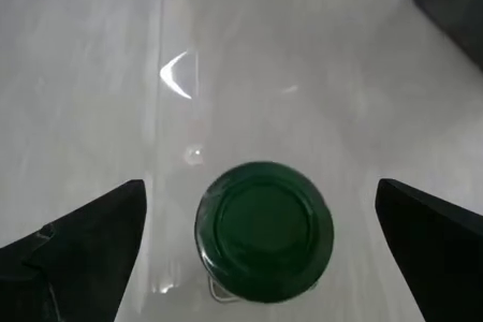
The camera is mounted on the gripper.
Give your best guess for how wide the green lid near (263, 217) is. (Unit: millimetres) The green lid near (263, 217): about 42 millimetres.
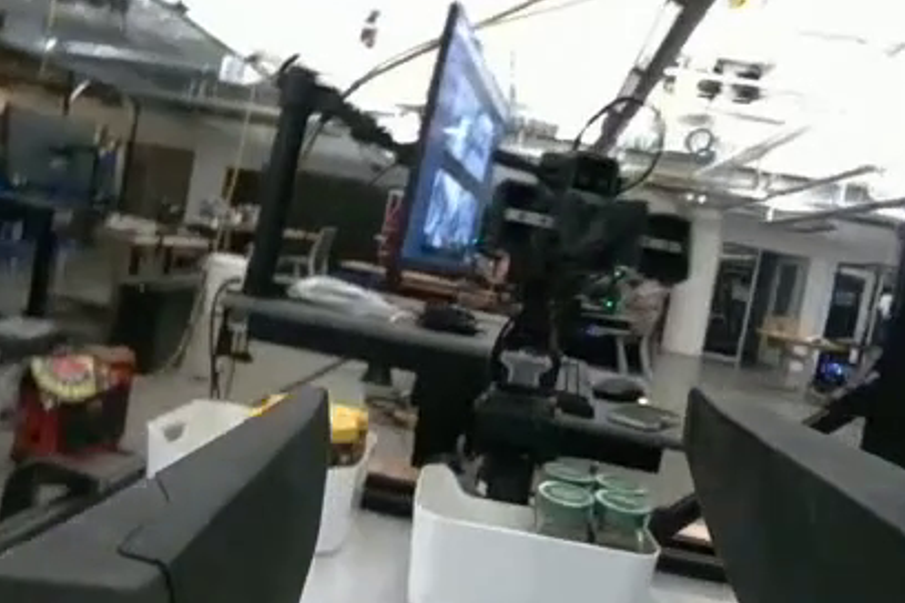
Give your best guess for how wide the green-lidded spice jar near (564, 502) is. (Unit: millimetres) The green-lidded spice jar near (564, 502): about 43 millimetres.
